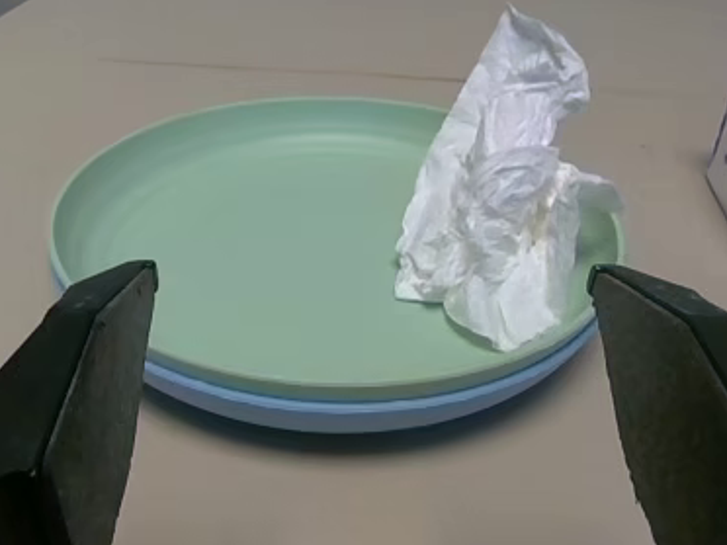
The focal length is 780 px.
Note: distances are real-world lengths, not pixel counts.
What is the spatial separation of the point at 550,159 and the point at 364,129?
126 millimetres

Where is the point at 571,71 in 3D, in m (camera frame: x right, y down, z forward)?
(0.070, -0.068, 0.260)

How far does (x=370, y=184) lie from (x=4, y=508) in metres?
0.27

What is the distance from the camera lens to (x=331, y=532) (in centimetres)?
19.4

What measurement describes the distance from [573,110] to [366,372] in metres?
0.11

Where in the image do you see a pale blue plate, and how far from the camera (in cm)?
(321, 411), 19.9 cm

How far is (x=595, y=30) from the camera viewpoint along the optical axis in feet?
1.91

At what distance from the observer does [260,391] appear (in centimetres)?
20.0

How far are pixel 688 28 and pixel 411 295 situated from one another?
1.482 feet

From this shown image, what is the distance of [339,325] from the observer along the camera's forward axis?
25.2 cm

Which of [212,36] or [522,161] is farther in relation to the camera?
[212,36]

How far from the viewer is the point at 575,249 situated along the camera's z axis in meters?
0.26

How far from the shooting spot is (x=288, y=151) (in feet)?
1.15

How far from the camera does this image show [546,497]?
207 mm

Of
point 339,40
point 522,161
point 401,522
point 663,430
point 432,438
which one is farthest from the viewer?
point 339,40

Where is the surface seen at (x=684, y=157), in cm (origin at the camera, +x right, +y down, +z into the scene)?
(15.9, -5.8, 38.9)

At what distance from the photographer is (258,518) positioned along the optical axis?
196 millimetres

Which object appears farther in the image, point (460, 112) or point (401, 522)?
point (460, 112)
